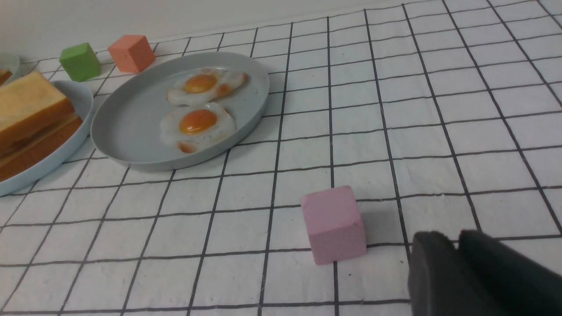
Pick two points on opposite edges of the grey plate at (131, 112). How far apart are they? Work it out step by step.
True span ≈ 18.4 cm
Edges: (96, 146), (268, 79)
Span in the image = √((268 - 96)² + (146 - 79)²) = 185 px
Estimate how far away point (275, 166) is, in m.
0.345
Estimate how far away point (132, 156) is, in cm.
38.4
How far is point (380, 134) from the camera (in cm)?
34.8
